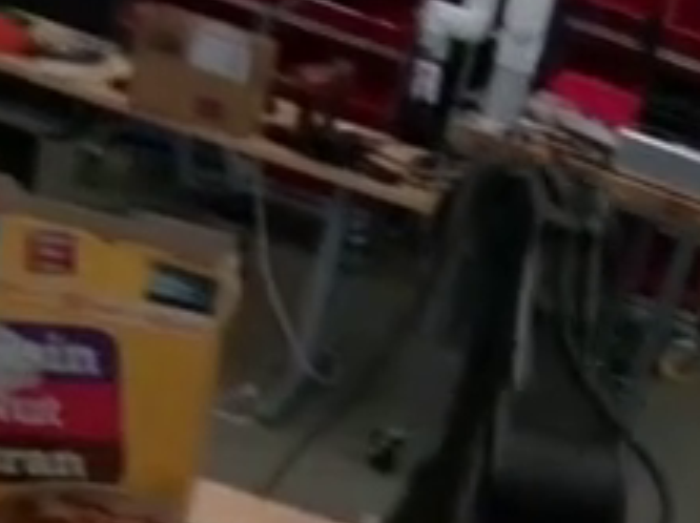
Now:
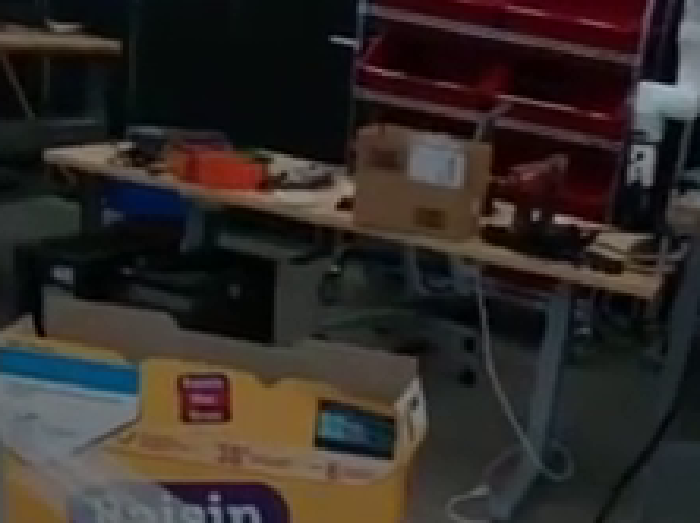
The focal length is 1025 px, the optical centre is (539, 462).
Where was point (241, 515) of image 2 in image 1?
[77, 354]
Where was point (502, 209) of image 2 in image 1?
[284, 108]
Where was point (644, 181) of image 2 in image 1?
[428, 97]
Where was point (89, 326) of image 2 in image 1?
out of view
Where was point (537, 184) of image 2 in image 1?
[323, 88]
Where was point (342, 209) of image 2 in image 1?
[114, 89]
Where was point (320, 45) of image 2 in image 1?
out of view
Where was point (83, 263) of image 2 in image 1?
out of view
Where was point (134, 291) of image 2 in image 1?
out of view
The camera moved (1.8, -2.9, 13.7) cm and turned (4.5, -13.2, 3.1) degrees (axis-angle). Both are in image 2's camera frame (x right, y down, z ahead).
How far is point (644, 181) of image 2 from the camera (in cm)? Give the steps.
In image 1: (428, 97)
Lens distortion: small
With the camera's turn undone = (428, 97) rotated by (-4.5, 13.2, -3.1) degrees = (648, 186)
Parallax in y = 186 - 181 = 5 px, too small to triangulate
Depth by eye: about 261.6 cm
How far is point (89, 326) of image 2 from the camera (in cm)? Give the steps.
In image 1: out of view, so can't triangulate
Depth by eye: about 48.7 cm
